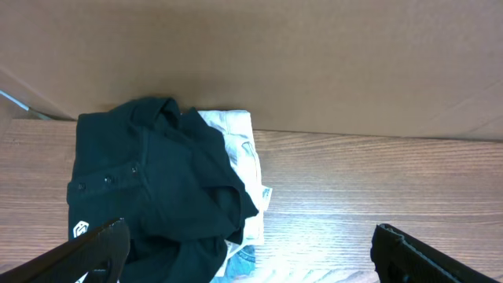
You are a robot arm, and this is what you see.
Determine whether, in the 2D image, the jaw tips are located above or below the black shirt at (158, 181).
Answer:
below
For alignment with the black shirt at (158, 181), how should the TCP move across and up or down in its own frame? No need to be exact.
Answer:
11 cm to the left, 10 cm down
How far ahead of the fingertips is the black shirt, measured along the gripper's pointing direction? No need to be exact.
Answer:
18 cm
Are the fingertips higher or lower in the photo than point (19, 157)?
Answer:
lower
